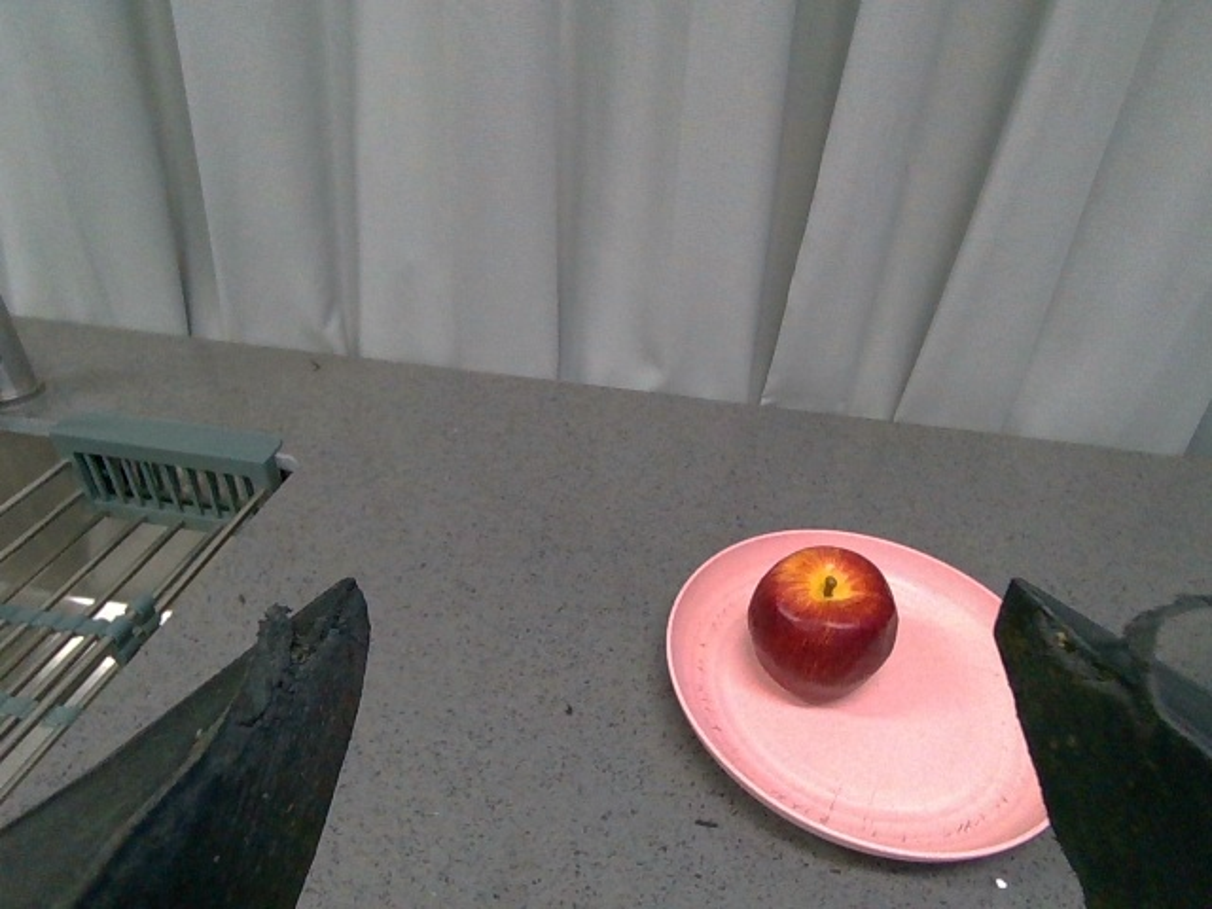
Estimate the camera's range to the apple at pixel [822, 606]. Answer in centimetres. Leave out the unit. 40.1
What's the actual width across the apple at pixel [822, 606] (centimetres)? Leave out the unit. 8.4
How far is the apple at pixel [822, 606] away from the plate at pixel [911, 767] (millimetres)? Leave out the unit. 98
